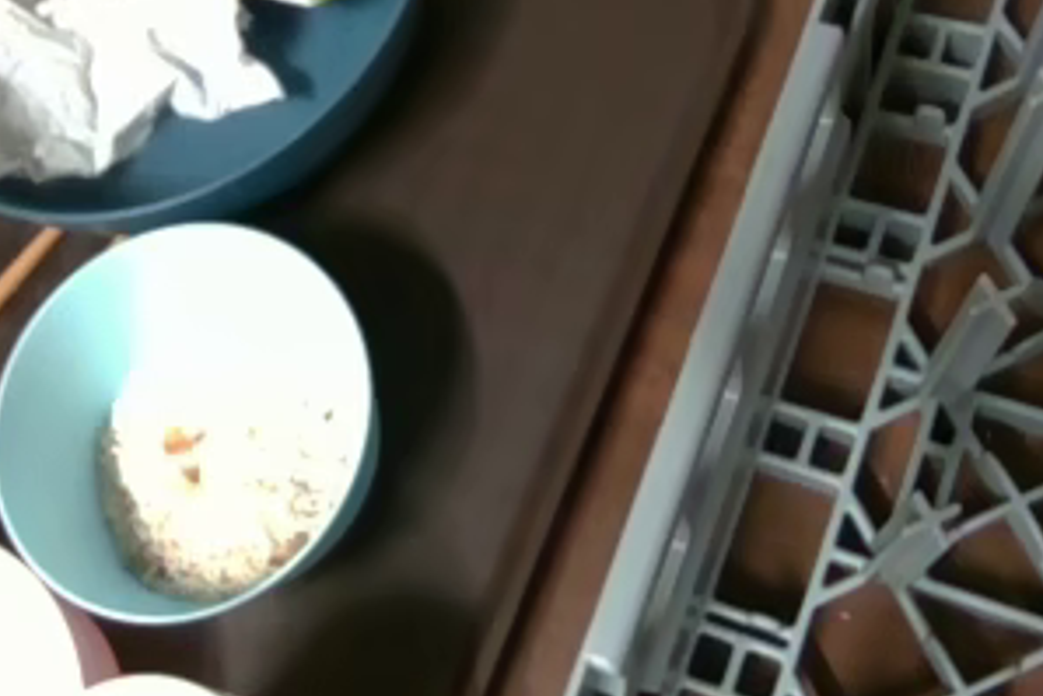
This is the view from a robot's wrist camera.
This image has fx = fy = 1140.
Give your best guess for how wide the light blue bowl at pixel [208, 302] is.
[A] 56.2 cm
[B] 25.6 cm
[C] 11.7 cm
[C] 11.7 cm

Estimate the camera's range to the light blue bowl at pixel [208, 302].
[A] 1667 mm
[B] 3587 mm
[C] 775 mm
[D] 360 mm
[D] 360 mm

